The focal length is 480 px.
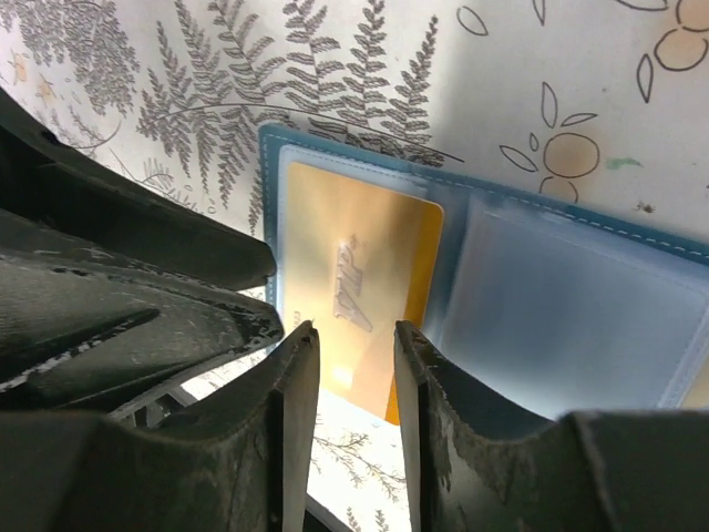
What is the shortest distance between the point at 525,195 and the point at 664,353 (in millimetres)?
50

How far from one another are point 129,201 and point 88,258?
0.133 feet

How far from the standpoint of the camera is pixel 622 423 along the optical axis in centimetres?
3.3

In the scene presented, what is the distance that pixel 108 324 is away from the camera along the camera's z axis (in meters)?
0.126

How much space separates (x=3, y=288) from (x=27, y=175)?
0.046 meters

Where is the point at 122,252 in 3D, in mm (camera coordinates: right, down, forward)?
(-76, -5, 158)

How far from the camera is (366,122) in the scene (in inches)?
5.77

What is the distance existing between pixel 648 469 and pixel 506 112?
10.5 centimetres

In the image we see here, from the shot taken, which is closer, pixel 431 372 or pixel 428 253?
pixel 431 372

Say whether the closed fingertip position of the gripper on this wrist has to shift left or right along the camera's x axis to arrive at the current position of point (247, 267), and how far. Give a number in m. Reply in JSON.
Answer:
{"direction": "left", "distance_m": 0.038}

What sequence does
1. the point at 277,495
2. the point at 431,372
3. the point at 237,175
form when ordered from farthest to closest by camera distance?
the point at 237,175 → the point at 431,372 → the point at 277,495

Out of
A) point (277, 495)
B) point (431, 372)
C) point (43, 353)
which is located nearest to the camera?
point (277, 495)

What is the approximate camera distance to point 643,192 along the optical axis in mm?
108

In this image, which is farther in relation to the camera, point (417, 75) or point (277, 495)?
point (417, 75)

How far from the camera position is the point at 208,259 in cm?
16.4

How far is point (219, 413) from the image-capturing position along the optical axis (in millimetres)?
77

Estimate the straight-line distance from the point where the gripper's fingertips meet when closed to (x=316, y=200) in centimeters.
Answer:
4.4

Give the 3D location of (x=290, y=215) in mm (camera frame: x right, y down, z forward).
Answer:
(-22, -17, 166)

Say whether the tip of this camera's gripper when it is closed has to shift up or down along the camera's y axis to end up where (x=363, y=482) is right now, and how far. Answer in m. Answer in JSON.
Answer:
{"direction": "down", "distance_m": 0.076}

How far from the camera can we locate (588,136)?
0.363ft

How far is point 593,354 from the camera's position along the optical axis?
0.120 meters

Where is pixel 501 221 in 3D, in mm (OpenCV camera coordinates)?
(39, -12, 127)

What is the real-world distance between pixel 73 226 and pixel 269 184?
0.067 metres

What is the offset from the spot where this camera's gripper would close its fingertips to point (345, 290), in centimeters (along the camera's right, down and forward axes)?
(-0.4, -1.2, 1.2)

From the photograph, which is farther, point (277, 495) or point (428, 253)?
point (428, 253)

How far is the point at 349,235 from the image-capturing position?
0.498 feet
